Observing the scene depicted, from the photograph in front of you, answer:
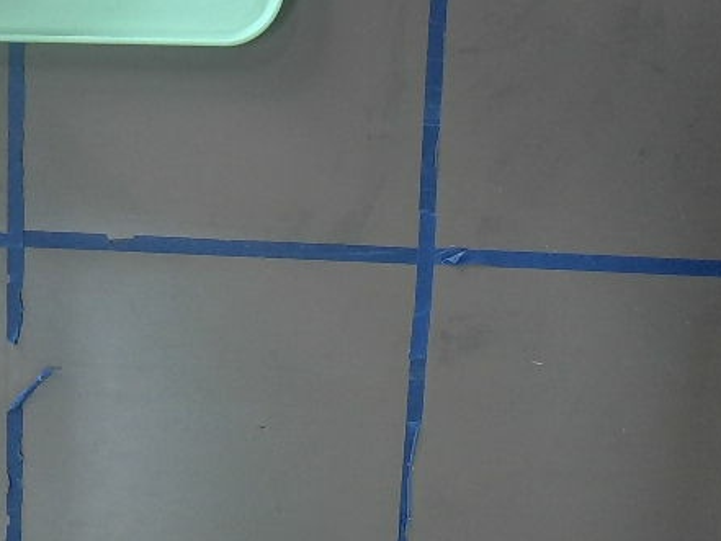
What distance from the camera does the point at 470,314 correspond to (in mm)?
458

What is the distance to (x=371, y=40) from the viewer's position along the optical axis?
445mm

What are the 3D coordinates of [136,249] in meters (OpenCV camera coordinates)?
(-0.133, -0.013, 0.447)

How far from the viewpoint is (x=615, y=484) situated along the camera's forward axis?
0.47 m

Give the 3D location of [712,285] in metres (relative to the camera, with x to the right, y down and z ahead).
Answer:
(0.209, 0.009, 0.463)

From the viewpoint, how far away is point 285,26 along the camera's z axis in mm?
442

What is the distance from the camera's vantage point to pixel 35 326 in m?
0.45

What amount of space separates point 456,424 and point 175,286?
0.622ft

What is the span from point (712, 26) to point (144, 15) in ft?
1.07

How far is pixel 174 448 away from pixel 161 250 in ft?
0.40

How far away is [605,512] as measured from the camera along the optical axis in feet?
1.54

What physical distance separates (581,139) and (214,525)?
321 mm

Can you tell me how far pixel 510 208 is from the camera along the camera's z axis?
455 mm

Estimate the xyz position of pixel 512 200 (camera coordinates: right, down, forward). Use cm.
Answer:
(8.9, -4.1, 45.4)

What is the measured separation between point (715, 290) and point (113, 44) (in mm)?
382

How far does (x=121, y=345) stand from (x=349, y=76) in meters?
0.21

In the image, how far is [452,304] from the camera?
1.500 feet

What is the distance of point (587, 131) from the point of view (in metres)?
0.45
